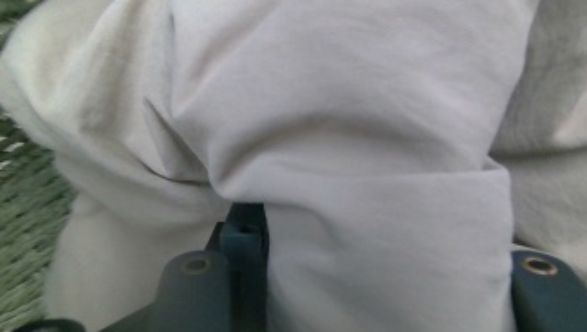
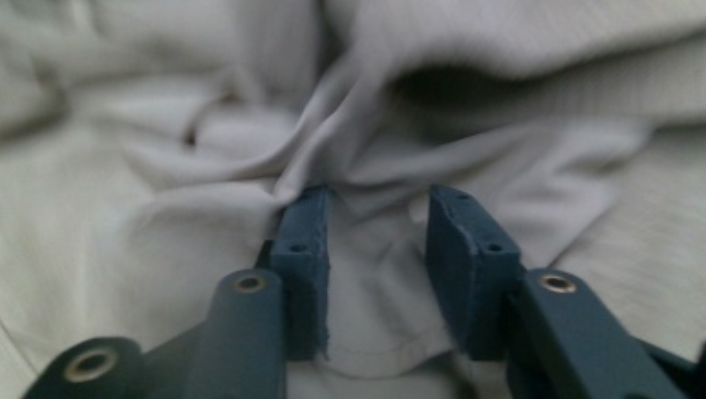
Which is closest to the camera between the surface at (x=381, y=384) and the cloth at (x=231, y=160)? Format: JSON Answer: {"value": "surface at (x=381, y=384)"}
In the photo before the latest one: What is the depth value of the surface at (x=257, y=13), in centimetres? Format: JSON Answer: {"value_cm": 8.1}
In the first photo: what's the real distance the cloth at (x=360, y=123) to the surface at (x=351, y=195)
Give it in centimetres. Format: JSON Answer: {"value_cm": 1.3}
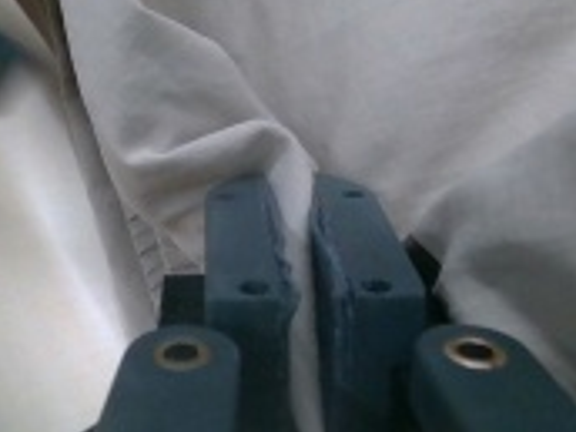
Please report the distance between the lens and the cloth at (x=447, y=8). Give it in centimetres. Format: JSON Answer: {"value_cm": 13.8}
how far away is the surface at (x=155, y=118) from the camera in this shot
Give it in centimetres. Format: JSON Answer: {"value_cm": 10.9}
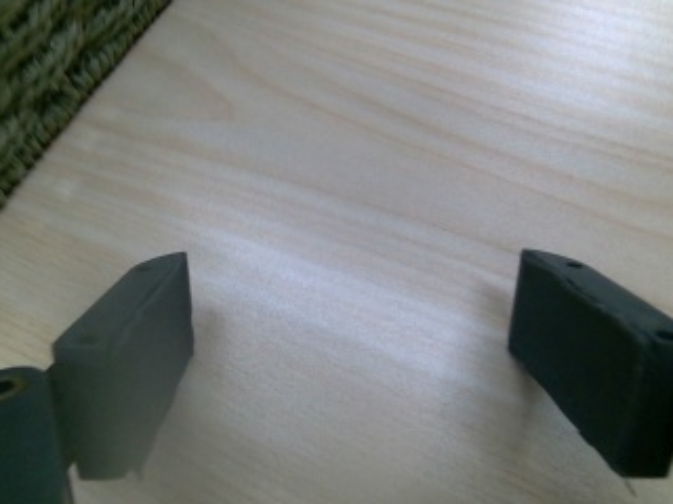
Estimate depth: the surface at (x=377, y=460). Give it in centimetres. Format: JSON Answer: {"value_cm": 9.7}
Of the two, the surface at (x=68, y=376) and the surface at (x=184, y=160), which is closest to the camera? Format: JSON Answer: {"value": "surface at (x=68, y=376)"}
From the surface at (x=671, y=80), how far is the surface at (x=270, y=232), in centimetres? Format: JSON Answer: {"value_cm": 12.6}
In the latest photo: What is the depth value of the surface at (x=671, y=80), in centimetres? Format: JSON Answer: {"value_cm": 13.9}
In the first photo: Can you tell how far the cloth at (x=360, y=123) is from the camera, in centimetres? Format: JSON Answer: {"value_cm": 6.8}
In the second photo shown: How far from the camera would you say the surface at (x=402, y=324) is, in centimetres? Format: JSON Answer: {"value_cm": 9.6}
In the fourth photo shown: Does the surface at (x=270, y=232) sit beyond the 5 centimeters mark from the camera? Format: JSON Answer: {"value": true}
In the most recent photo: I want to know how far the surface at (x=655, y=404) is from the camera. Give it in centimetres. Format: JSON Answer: {"value_cm": 6.5}
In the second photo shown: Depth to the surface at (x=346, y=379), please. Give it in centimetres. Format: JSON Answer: {"value_cm": 9.1}
